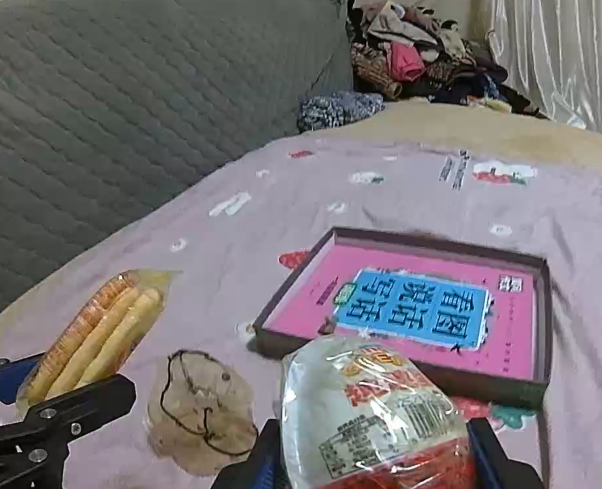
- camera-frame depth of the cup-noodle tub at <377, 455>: 7.8 cm
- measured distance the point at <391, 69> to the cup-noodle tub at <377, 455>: 190.9 cm
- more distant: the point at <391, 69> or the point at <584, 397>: the point at <391, 69>
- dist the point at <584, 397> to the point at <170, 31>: 112.3 cm
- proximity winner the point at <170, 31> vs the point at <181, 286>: the point at <181, 286>
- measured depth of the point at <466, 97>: 176.2 cm
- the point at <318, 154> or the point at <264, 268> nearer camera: the point at <264, 268>
